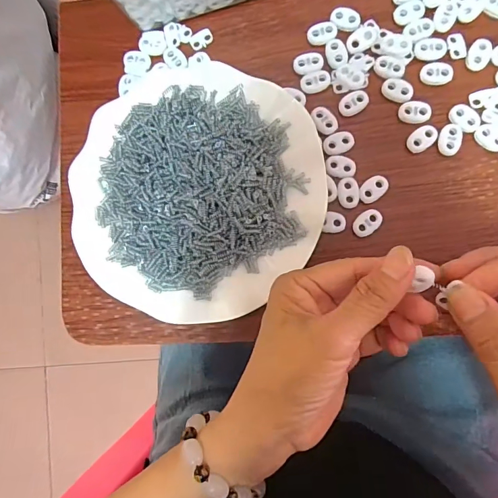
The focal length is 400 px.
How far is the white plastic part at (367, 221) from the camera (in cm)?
29.3
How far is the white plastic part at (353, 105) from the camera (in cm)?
29.9
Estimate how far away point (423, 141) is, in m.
0.290
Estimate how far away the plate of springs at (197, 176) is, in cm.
30.1
